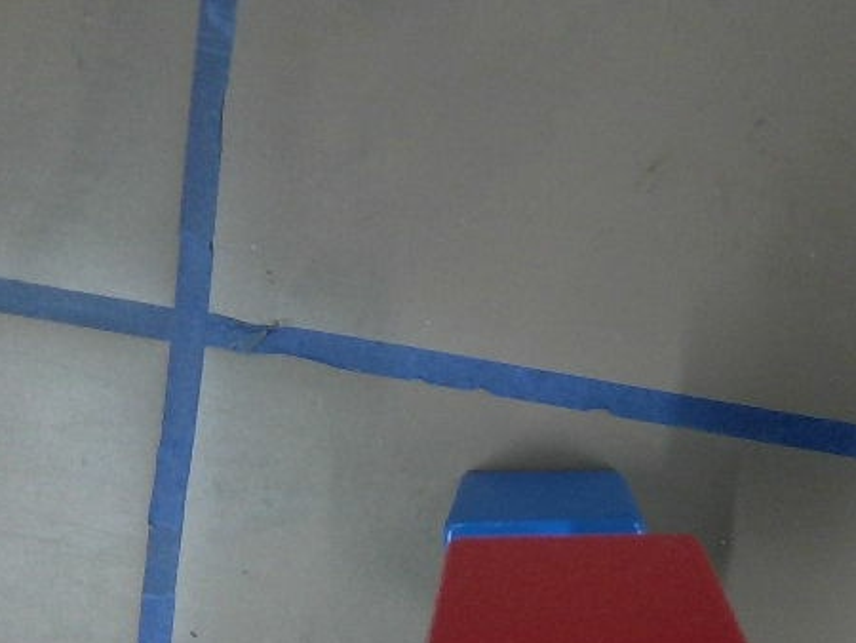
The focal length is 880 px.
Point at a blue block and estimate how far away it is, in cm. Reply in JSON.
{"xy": [495, 505], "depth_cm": 23.2}
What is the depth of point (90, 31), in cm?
24.1
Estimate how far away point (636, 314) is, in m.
0.254
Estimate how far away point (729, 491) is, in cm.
26.3
